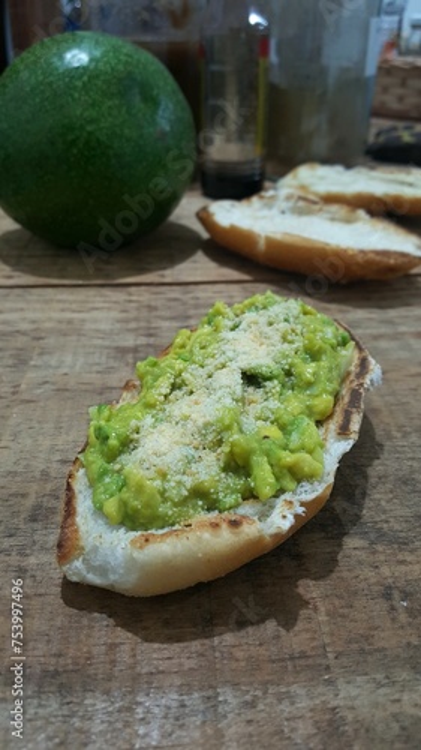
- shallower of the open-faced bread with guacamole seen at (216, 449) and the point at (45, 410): the open-faced bread with guacamole seen at (216, 449)
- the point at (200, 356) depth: 37 cm
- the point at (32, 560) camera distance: 34 cm
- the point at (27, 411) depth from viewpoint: 41 cm
